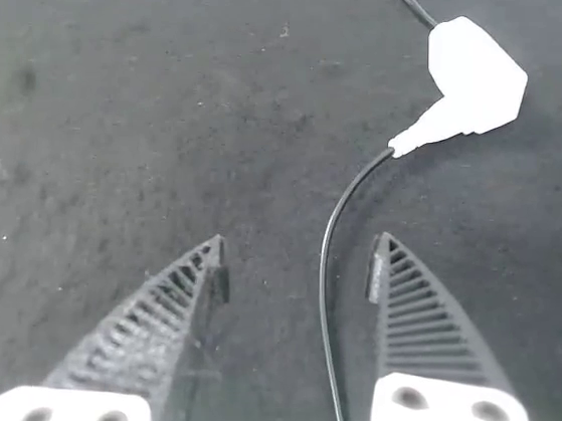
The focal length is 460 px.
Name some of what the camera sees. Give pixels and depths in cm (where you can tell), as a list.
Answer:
- cable (336,213)
- plug (475,72): 19.4 cm

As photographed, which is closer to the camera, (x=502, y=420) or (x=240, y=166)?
(x=502, y=420)

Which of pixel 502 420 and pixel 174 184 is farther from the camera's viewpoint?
pixel 174 184

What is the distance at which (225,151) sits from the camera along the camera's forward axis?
0.745 ft

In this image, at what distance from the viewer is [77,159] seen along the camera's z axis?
0.242 m

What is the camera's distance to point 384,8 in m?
0.245

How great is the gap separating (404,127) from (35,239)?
7.40 inches

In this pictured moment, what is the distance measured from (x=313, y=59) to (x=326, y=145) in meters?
0.054

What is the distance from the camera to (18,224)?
23.2cm

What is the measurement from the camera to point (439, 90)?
21.9cm

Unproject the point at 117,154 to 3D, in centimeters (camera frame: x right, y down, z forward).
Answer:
(-8.7, -3.0, 23.9)

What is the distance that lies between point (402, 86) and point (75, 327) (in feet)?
0.618

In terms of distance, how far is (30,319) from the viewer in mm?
209

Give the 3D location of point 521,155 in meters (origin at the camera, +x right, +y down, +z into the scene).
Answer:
(0.102, -0.024, 0.197)

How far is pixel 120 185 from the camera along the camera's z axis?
0.230 meters

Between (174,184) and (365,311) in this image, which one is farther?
(174,184)

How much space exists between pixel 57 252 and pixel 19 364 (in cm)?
5.1

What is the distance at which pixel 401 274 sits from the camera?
0.113 m
